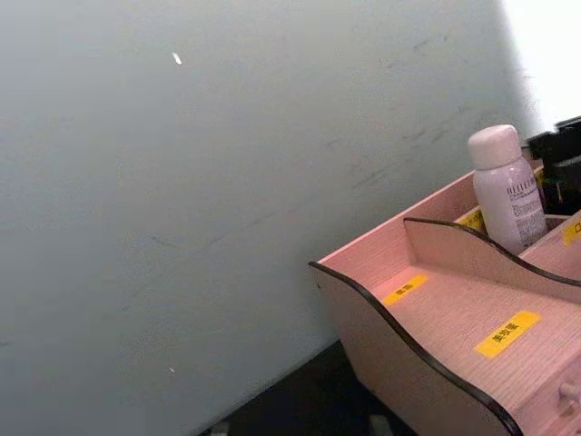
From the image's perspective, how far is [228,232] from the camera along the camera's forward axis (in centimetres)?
38.4

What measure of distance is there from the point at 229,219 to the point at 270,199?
5.0 cm

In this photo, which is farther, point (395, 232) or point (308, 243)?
point (308, 243)

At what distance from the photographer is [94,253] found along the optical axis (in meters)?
0.34

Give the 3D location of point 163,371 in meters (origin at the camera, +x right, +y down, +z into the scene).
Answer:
(-0.142, 0.177, 0.394)

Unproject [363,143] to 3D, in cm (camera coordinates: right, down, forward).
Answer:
(8.3, -8.0, 41.6)

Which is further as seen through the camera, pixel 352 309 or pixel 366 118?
pixel 366 118

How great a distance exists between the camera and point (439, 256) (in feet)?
1.12

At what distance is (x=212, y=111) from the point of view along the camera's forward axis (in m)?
0.35

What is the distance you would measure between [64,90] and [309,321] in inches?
13.85

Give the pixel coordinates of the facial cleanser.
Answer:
(504, 185)

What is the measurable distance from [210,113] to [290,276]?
20.2cm

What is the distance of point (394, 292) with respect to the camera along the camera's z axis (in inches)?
13.57

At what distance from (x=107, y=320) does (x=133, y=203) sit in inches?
4.90

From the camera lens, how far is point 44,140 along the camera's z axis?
30.9 centimetres

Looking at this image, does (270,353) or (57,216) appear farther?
(270,353)

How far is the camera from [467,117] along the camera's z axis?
18.03 inches

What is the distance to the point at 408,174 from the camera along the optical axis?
1.463 ft
